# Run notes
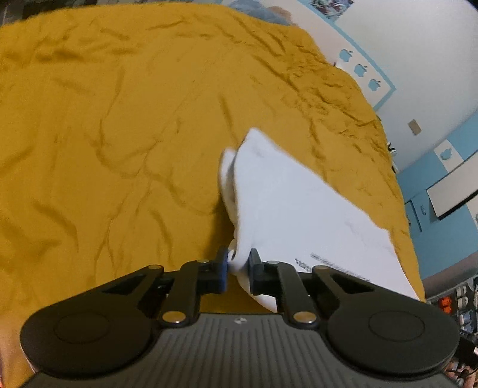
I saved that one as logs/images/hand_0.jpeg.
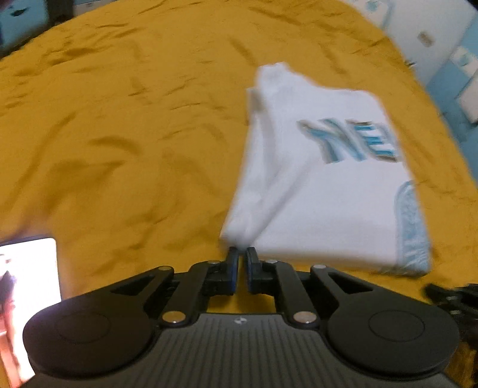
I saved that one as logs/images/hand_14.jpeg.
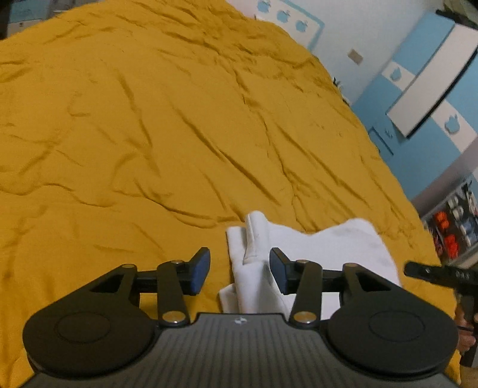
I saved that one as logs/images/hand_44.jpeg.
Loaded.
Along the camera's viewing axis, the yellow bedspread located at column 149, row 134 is 26.7 centimeters out.
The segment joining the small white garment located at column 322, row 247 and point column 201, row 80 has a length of 43.4 centimeters.
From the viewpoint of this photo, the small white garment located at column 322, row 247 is 22.4 centimeters away.
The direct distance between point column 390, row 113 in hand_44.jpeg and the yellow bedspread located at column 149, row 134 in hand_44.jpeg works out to 197.8 centimeters.
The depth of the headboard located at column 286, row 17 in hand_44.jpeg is 128.3 centimeters.
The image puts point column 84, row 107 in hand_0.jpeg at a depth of 23.5 centimeters.
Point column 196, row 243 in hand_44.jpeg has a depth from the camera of 19.9 centimeters.
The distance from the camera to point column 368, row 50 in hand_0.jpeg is 129.5 centimeters.
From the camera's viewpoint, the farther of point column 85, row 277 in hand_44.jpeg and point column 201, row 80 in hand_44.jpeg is point column 201, row 80 in hand_44.jpeg.
